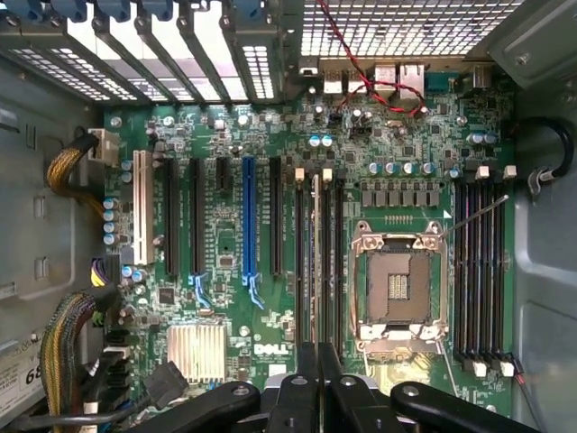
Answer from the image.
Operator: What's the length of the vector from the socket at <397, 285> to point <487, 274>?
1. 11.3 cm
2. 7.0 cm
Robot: 2
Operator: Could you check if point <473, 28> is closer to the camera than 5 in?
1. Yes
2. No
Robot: 2
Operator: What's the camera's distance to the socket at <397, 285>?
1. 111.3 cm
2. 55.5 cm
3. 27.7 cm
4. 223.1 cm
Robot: 3
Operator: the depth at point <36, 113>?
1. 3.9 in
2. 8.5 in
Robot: 2
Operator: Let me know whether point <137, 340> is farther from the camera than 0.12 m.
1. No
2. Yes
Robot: 2
